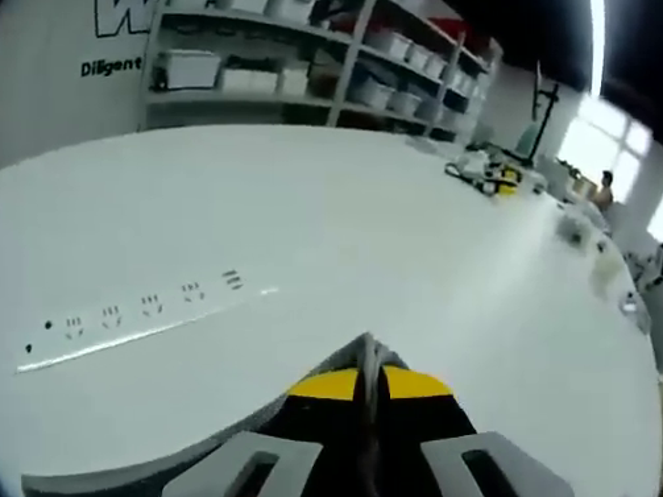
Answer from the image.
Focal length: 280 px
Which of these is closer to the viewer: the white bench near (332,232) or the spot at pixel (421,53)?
the white bench near (332,232)
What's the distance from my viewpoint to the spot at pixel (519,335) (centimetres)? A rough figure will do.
27 cm
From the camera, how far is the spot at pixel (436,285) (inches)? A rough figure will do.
13 in
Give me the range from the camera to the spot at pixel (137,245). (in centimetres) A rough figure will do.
26 cm
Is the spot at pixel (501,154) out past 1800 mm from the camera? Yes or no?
no
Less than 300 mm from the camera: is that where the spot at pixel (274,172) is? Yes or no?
no
